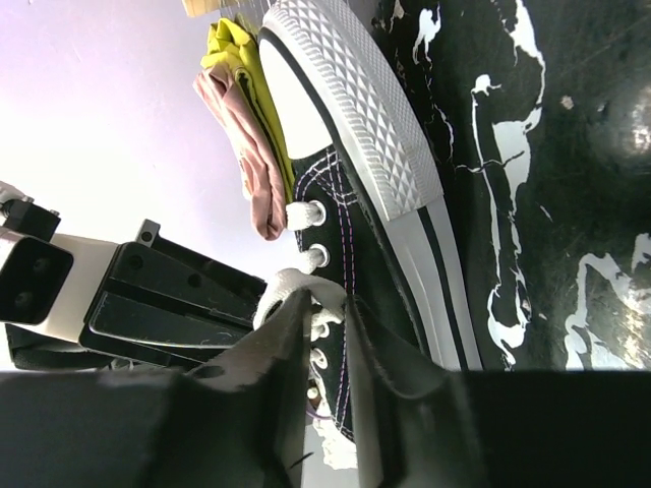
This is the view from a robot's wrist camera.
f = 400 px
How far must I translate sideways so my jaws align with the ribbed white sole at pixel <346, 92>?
Just about 7 millimetres to the right.
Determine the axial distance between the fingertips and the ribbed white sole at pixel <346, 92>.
Roughly 37 millimetres.
